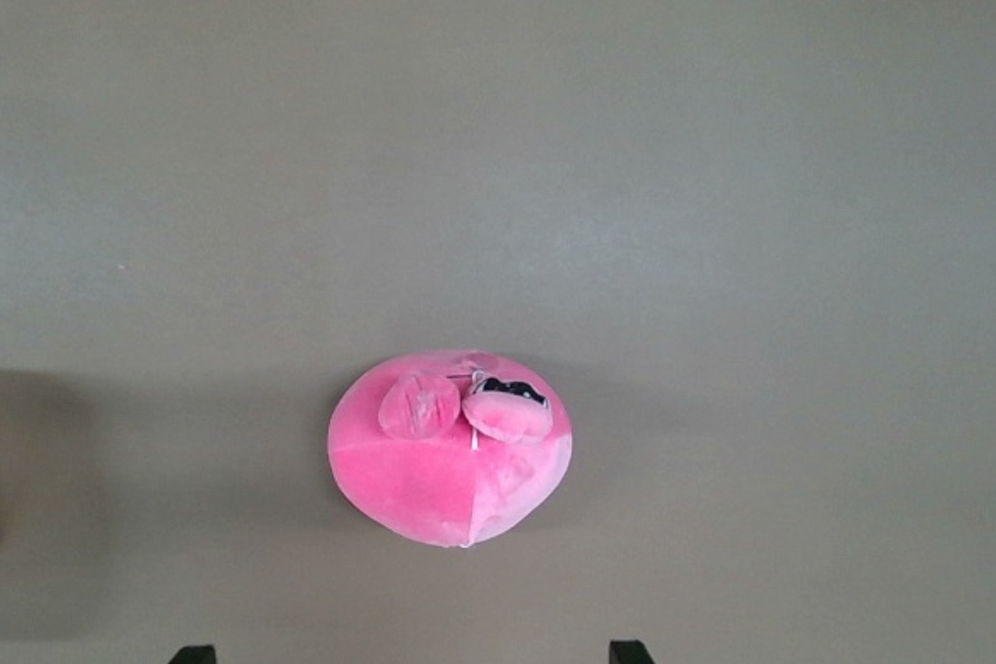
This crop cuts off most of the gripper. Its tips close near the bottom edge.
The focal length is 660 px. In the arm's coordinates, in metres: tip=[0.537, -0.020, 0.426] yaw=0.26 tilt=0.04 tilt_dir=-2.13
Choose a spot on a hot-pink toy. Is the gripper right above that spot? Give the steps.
Hot-pink toy: pixel (449, 444)
Spot straight below the gripper: (454, 429)
Gap right in the image ~ -0.005 m
Gap up in the image ~ -0.011 m
Image right, in the arm's axes = (cos(yaw), sin(yaw)) = (cos(0.26), sin(0.26)) = (0.966, 0.257)
Image up, in the arm's axes = (-sin(yaw), cos(yaw)) = (-0.257, 0.966)
Move = gap right * image right + gap up * image up = -0.005 * (0.966, 0.257) + (-0.011) * (-0.257, 0.966) = (-0.002, -0.012) m
Target = tip + move = (0.537, -0.020) + (-0.002, -0.012) = (0.535, -0.032) m
Distance to move = sqrt((-0.002)**2 + (-0.012)**2) = 0.012 m
Lined up (within 0.02 m)? 0.012 < 0.02, so yes
